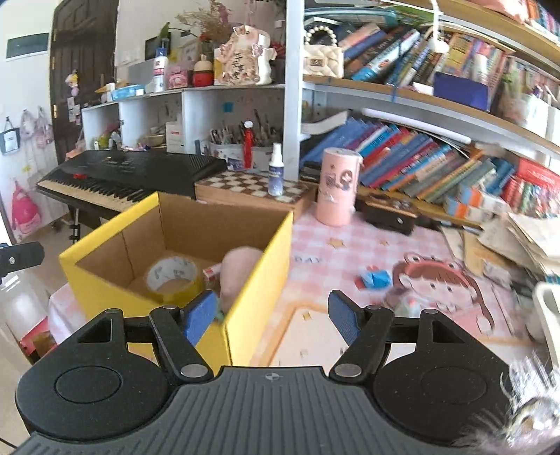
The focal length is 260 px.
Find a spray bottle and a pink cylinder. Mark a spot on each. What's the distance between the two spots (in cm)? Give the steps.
Spray bottle: pixel (275, 172), depth: about 54.9 cm
Pink cylinder: pixel (338, 187), depth: about 51.4 cm
Offset in the image plane: about 13.2 cm
Depth offset = 54.9 - 51.4 = 3.5 cm
Total distance = sqrt(offset in the image plane^2 + depth offset^2) = sqrt(13.2^2 + 3.5^2) = 13.7 cm
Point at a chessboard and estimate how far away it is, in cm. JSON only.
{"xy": [249, 189], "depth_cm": 60.7}
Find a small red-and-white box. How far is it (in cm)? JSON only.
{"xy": [212, 271], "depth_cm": 36.1}
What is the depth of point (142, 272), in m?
0.39
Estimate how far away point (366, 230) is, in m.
0.55
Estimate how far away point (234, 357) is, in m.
0.21
